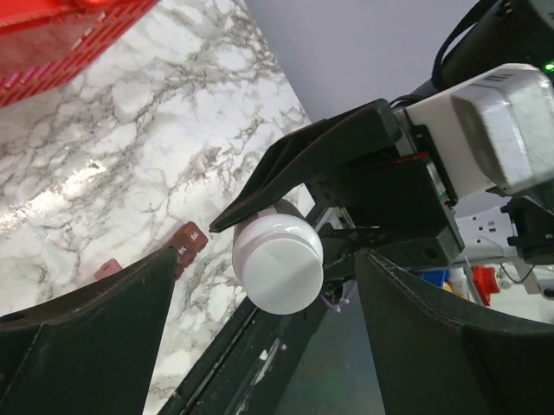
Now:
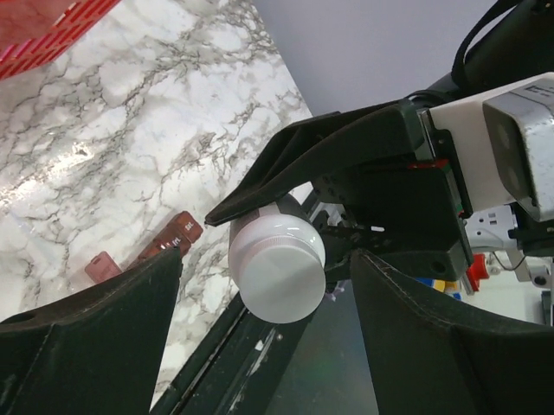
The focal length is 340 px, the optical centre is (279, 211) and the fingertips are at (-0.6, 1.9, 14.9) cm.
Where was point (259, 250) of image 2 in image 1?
[259, 244]
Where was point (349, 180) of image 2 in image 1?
[341, 181]
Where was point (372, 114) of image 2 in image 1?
[352, 115]
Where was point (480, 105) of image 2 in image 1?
[449, 98]
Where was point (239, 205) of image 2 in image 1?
[240, 210]
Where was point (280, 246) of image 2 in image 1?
[279, 240]
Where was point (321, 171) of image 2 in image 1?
[313, 173]
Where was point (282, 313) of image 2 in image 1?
[285, 304]
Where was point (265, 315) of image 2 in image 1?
[267, 305]
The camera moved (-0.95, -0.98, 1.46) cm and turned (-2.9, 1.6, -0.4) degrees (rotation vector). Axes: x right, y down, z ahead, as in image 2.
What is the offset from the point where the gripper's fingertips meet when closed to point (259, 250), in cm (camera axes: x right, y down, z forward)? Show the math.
Same point in image 1: (259, 244)
Lens distortion: small
Corrected for the turn = (259, 244) rotated by (2.9, -1.6, 0.4) degrees = (249, 227)
Shift in y = 227 - 250 = -23 px
Pixels from centre = 227 - 211 = 16 px
Depth = (focal length * move down - pixels from centre * move ahead) / shift = (340 * (-0.98) - 16 * 1.46) / (-23) = (-333.2 - 23.36) / (-23) = -356.56 / (-23) = 15.5 cm
Right of the camera = (x - centre x) * depth / focal length = (259 - 279) * 15.5 / 340 = -0.9 cm
Down from the camera = (y - centre y) * depth / focal length = (250 - 211) * 15.5 / 340 = 1.8 cm
From the fingertips = (right, down, depth) - fingertips = (-0.9, 1.8, 15.5) - (-0.6, 1.9, 14.9) = (-0.3, -0.1, 0.6) cm
Would closing now pinch that exact spot? yes
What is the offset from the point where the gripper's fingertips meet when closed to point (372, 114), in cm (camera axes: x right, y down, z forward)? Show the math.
Same point in image 1: (352, 115)
Lens distortion: small
Corrected for the turn = (352, 115) rotated by (2.9, -1.6, 0.4) degrees = (344, 97)
Shift in x = 344 - 372 = -28 px
Pixels from centre = 344 - 279 = 65 px
Depth = (focal length * move right - pixels from centre * move ahead) / shift = (340 * (-0.95) - 65 * 1.46) / (-28) = (-323 - 94.9) / (-28) = -417.9 / (-28) = 14.9 cm
Right of the camera = (x - centre x) * depth / focal length = (372 - 279) * 14.9 / 340 = 4.1 cm
Down from the camera = (y - centre y) * depth / focal length = (114 - 211) * 14.9 / 340 = -4.3 cm
From the fingertips = (right, down, depth) - fingertips = (4.1, -4.3, 14.9) - (-0.6, 1.9, 14.9) = (4.7, -6.2, 0.0) cm
Would closing now pinch that exact spot? no
